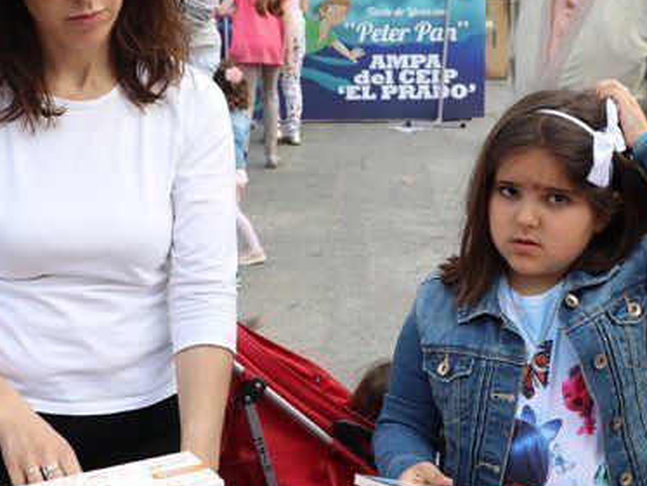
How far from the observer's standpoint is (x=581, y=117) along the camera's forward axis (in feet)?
6.52

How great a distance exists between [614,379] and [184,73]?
2.90ft

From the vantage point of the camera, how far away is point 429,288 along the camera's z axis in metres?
2.05

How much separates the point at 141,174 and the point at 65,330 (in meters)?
0.27

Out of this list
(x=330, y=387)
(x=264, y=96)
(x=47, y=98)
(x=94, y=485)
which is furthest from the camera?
(x=264, y=96)

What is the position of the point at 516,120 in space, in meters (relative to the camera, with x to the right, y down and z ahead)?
(0.34, -0.22, 2.00)

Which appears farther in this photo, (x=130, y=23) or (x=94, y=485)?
(x=130, y=23)

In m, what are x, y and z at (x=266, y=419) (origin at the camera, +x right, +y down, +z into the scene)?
(-0.12, 0.37, 2.43)

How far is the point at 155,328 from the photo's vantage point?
6.12 ft

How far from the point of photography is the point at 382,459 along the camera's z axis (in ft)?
6.55

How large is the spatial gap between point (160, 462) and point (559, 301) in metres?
0.99

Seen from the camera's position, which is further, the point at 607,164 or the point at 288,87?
the point at 288,87

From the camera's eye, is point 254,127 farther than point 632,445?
Yes

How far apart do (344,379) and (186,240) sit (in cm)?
278

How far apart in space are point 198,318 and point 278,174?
652cm

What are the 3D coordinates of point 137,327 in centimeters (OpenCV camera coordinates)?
(-30, 14, 185)

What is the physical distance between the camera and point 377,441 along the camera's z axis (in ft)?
6.67

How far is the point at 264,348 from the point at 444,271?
1.96 feet

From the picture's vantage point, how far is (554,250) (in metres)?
1.93

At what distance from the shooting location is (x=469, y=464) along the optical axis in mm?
1924

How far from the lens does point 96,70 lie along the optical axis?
186 centimetres

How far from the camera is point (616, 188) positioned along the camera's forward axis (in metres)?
2.01

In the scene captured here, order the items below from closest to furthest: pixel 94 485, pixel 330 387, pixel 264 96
pixel 94 485
pixel 330 387
pixel 264 96
